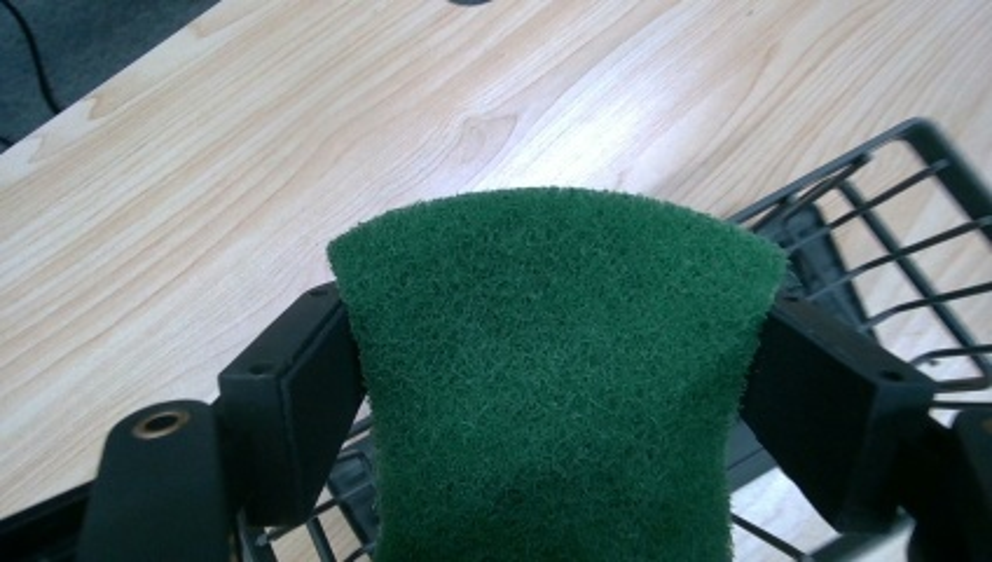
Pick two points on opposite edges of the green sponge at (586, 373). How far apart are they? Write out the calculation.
Physical size: about 6.2 cm
Opposite edges: (366, 375), (743, 372)
Size in the image = sqrt((743 - 366)^2 + (375 - 372)^2) = 377 px
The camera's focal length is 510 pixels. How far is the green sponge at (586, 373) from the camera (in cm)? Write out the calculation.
Depth = focal length * physical size / size in the image = 510 * 6.2 / 377 = 8.4 cm
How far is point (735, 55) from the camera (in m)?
0.27
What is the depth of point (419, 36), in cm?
28.6
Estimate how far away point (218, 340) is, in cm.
25.3
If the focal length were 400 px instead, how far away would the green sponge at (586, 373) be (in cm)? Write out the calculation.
Depth = focal length * physical size / size in the image = 400 * 6.2 / 377 = 6.6 cm
